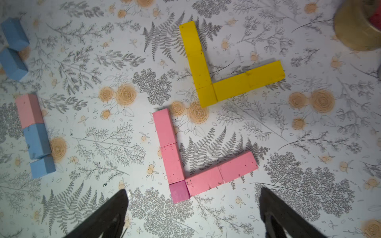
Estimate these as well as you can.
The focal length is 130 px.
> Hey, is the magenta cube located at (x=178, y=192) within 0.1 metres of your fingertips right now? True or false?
false
